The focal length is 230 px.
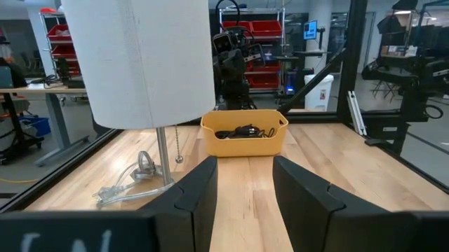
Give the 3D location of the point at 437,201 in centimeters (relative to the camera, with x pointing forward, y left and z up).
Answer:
(37.8, -35.4, -12.3)

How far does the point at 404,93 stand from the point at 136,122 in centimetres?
86.4

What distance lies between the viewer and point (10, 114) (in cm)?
251.1

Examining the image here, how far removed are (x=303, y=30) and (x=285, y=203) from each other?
5.033 m

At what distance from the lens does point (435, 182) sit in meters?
0.427

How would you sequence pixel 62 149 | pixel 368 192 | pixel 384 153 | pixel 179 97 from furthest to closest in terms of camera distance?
pixel 62 149 > pixel 384 153 > pixel 368 192 > pixel 179 97

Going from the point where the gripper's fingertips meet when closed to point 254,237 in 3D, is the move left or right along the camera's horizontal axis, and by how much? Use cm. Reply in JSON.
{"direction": "right", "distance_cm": 3.0}

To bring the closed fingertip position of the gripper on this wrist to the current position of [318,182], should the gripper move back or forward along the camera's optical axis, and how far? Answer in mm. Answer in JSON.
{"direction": "back", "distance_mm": 33}

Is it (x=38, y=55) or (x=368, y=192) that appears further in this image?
(x=38, y=55)

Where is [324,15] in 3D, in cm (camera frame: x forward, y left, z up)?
(431.1, -186.2, 216.0)

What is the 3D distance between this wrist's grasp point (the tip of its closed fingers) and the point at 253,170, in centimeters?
38.3

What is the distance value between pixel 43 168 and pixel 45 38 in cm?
243.1

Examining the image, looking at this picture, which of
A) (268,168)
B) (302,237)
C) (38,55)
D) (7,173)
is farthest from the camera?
(38,55)

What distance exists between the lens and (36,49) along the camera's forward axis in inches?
146.27

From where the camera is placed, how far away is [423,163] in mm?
2203

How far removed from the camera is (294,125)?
754mm

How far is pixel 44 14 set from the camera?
348.2 centimetres

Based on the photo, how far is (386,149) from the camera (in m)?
0.562

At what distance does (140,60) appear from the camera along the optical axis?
8.56 inches

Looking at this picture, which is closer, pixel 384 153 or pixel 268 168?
pixel 268 168

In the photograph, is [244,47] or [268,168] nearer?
[268,168]

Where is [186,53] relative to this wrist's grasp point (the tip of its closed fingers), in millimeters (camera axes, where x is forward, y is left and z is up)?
(126, 52, 98)

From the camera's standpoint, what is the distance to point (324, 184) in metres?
0.075

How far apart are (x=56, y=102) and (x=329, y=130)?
2.847 metres

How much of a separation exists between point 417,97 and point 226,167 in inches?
27.16

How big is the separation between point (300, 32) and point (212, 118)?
454.0 cm

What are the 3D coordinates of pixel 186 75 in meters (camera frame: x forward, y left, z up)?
(0.243, 0.042, 0.057)
